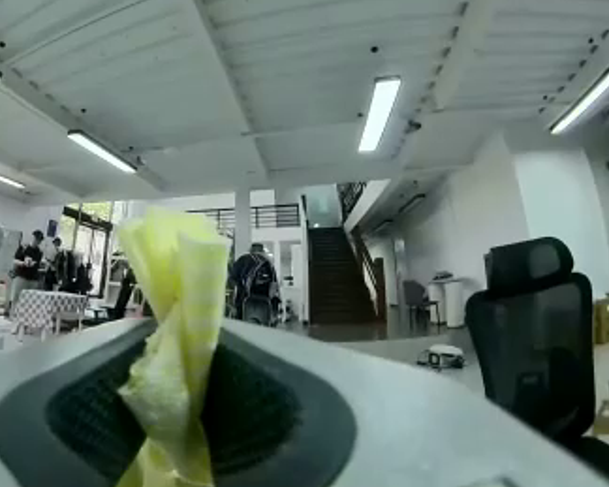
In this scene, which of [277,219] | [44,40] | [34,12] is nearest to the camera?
[34,12]

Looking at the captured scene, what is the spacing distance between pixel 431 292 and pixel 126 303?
15.689 ft

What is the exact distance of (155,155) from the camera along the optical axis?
10.596 ft

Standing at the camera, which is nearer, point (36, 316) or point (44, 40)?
point (44, 40)

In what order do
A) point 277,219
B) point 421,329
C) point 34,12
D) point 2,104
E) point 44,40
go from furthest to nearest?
point 277,219, point 421,329, point 2,104, point 44,40, point 34,12

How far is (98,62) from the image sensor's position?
151.7 cm

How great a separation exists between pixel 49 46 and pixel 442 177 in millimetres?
5809

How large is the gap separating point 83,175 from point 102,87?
2.399 metres

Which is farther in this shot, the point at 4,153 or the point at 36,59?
the point at 4,153

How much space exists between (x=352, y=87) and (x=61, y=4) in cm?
252.8

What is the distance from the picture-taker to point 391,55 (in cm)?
213.8

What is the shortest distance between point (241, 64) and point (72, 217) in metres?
4.964

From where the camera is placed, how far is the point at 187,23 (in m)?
1.436

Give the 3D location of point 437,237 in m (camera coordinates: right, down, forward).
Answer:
(2.448, -0.042, 5.545)

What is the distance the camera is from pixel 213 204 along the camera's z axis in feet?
17.986

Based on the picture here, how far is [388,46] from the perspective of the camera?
202.4cm

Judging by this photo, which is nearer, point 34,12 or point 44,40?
point 34,12

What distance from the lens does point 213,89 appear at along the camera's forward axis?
2.193 metres

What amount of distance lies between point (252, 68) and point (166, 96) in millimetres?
882

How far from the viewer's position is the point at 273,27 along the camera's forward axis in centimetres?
165.7

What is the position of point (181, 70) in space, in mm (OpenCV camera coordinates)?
(-916, -1411, 1867)

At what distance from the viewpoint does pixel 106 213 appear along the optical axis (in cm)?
520.2

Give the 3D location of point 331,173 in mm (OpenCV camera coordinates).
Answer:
(437, -1022, 4367)
